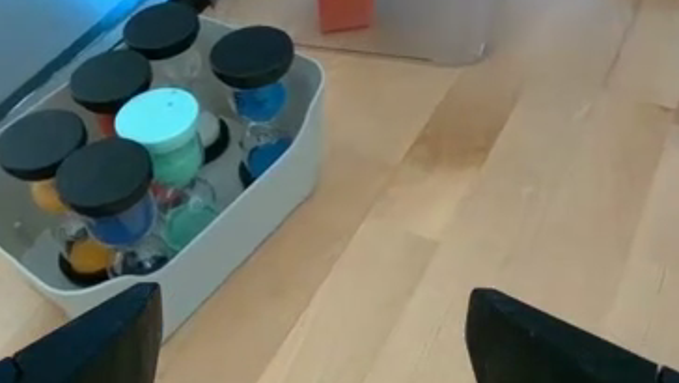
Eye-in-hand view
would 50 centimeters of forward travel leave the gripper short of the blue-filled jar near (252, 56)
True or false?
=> false
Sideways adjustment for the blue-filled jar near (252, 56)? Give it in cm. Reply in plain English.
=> In the left-right direction, the blue-filled jar near (252, 56) is displaced from the claw by 1.3 centimeters left.
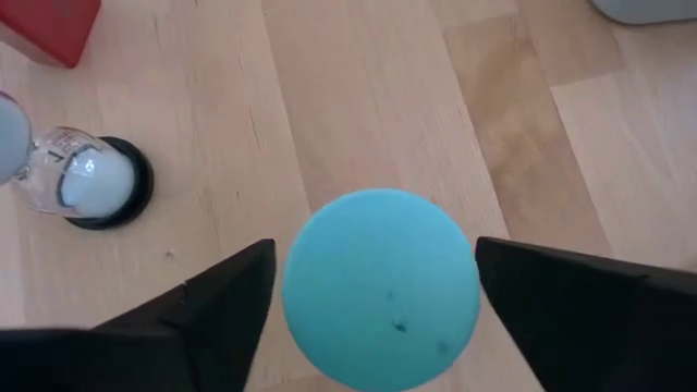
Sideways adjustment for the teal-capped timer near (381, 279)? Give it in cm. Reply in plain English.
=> In the left-right direction, the teal-capped timer near (381, 279) is displaced from the claw by 0.3 centimeters left.
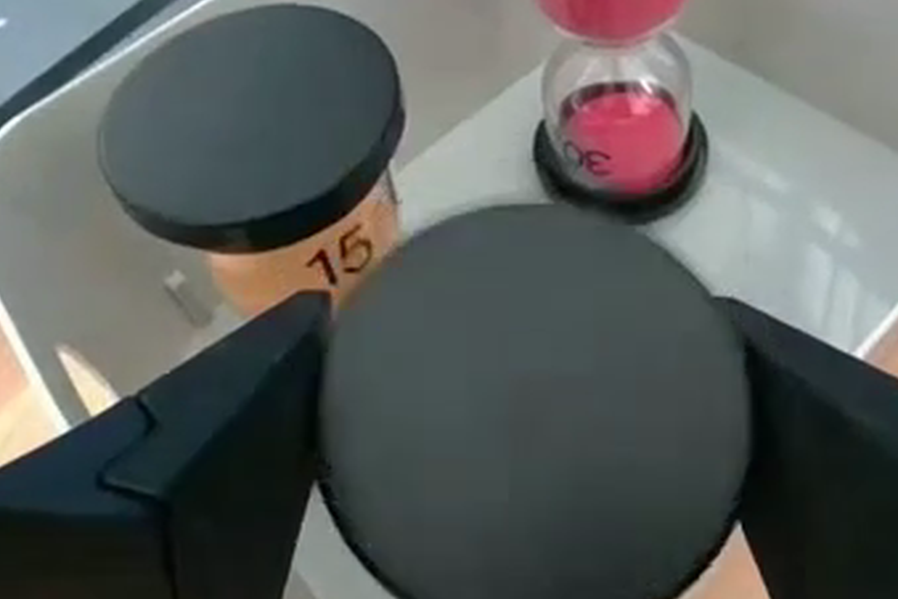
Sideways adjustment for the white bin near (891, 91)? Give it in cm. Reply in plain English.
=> In the left-right direction, the white bin near (891, 91) is displaced from the claw by 10.7 centimeters right.
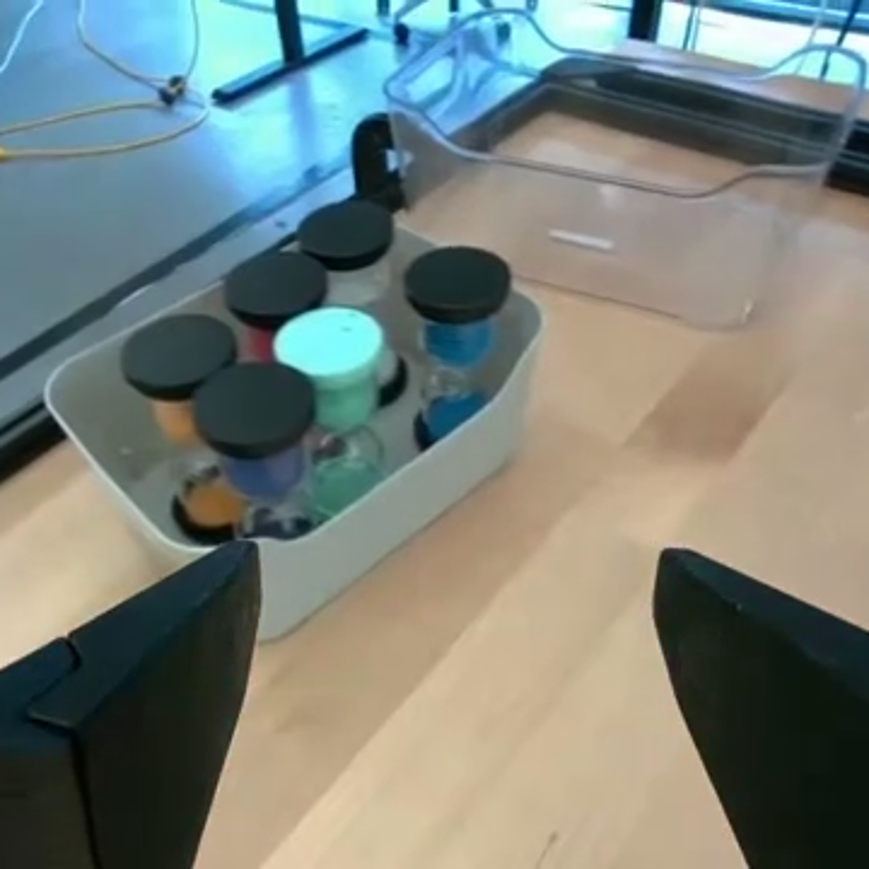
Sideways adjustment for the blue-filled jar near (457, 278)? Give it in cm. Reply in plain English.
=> In the left-right direction, the blue-filled jar near (457, 278) is displaced from the claw by 2.2 centimeters right.
